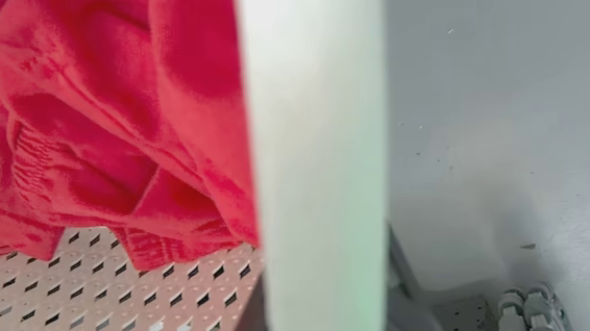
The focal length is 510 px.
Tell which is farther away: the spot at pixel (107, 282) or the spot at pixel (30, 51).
the spot at pixel (107, 282)
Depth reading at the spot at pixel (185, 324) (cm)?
21.2cm
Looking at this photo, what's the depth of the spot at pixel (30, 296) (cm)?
23.6cm
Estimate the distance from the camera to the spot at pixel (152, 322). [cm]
21.7cm
